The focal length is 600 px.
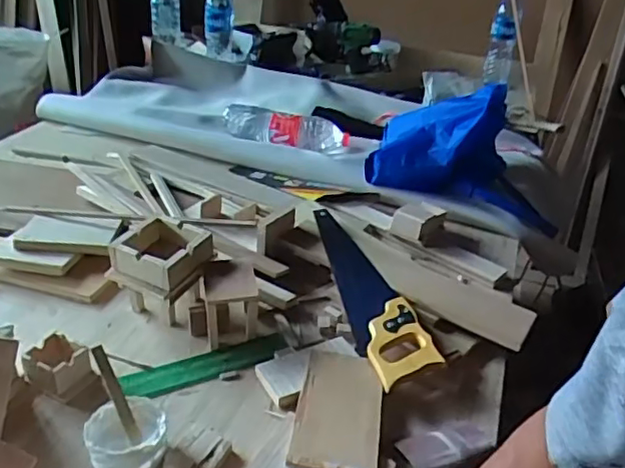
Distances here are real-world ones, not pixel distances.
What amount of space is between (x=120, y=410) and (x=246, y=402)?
166 millimetres

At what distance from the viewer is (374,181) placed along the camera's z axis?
4.253 ft

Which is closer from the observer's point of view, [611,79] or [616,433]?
[616,433]

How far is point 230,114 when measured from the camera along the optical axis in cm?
154.5

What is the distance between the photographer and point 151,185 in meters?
1.240

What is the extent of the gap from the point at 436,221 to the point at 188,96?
3.246ft

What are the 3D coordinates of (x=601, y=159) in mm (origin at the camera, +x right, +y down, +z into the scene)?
(1202, -312, 2545)

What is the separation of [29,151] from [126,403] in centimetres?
94.5

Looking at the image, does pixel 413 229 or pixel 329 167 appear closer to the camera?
pixel 413 229

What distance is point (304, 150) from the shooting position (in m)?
1.484

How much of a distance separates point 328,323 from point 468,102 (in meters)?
0.632

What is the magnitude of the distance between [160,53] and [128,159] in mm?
656

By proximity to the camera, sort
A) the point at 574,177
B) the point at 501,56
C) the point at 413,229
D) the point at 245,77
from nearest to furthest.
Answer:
the point at 413,229, the point at 245,77, the point at 501,56, the point at 574,177

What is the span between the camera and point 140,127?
154.3 cm

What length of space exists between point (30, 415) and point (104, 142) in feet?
2.801

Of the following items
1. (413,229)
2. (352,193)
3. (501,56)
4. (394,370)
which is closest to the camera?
(394,370)

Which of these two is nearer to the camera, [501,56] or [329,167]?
[329,167]

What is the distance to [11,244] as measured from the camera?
99.5 centimetres

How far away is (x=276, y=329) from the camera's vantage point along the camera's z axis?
939 mm

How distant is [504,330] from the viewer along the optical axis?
2.973 feet

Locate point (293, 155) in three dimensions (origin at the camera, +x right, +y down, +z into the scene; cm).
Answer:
(-4.5, -19.0, 144.9)

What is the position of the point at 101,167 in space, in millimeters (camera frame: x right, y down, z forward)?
(-461, -146, 1300)

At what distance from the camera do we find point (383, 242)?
1.132m
